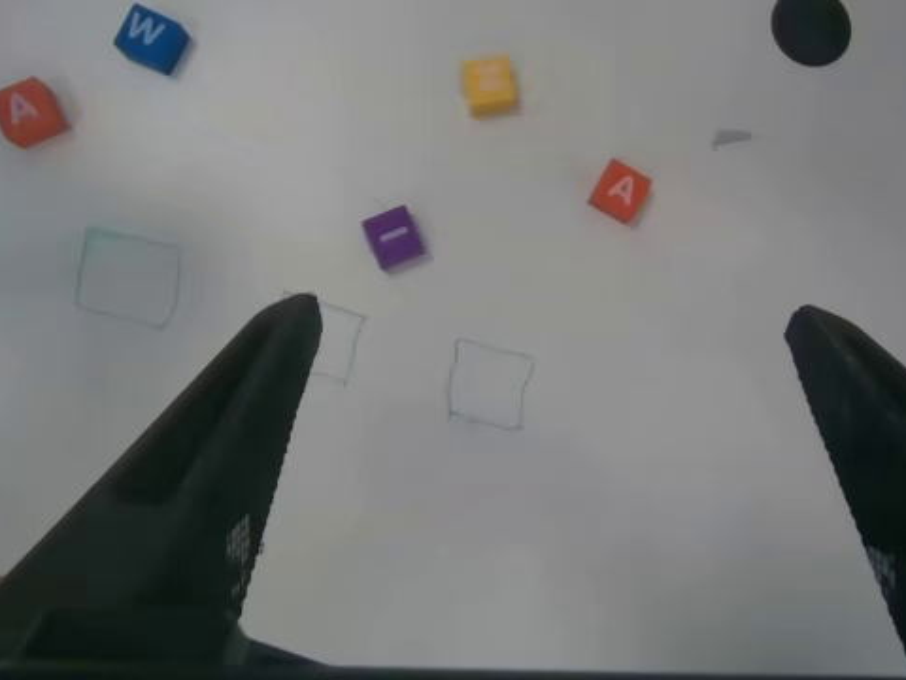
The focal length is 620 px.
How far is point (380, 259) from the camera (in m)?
0.373
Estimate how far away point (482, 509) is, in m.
0.383
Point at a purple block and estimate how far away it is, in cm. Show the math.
Pixel: (393, 237)
Endpoints: (383, 214), (404, 261)
Apparent size = sqrt((404 - 383)^2 + (261 - 214)^2) = 51 px
Actual size: about 3.1 cm
Distance = focal length * actual size / apparent size = 620 * 3.1 / 51 = 37.7 cm
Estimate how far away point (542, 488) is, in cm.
38.7
